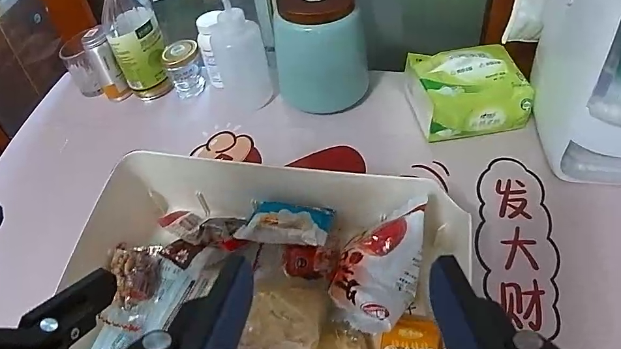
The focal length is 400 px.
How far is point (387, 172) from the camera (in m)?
0.426
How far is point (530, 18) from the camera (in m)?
0.397
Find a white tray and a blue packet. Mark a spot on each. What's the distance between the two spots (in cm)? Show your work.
White tray: pixel (123, 193), depth ≈ 34.0 cm
Blue packet: pixel (289, 220), depth ≈ 32.5 cm
Offset across the image ≈ 16.7 cm
Depth offset = 34.0 - 32.5 = 1.5 cm
Distance = √(offset across the image² + depth offset²) = √(16.7² + 1.5²) = 16.8 cm
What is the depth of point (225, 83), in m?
0.483
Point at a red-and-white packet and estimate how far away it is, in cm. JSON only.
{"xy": [378, 265], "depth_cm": 27.3}
